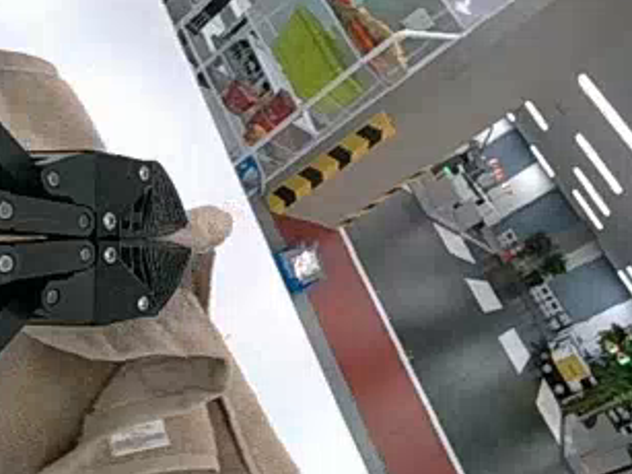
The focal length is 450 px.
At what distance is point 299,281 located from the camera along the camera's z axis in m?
2.171

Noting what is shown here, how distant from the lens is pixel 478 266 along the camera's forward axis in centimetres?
800.7

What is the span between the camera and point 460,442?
9.670ft

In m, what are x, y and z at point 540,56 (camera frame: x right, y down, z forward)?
(1.134, -0.911, 2.186)

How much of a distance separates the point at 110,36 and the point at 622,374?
29.297 feet

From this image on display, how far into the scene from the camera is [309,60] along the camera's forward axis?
5.286 feet

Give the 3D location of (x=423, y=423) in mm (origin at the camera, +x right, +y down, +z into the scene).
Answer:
(638, 1108, 2623)

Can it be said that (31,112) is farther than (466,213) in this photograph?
No

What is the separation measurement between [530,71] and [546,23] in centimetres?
34.0

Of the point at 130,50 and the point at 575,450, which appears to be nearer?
the point at 130,50

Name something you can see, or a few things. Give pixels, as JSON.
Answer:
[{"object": "pale label", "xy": [141, 435]}]

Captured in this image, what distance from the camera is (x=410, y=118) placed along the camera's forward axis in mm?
2228

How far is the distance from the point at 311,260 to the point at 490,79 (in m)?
1.280

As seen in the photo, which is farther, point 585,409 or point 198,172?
point 585,409

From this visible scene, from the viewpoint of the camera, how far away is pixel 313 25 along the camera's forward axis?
5.437ft

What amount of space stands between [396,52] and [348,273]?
168.8cm

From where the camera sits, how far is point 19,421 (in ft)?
0.813

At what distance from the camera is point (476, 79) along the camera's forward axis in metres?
2.147
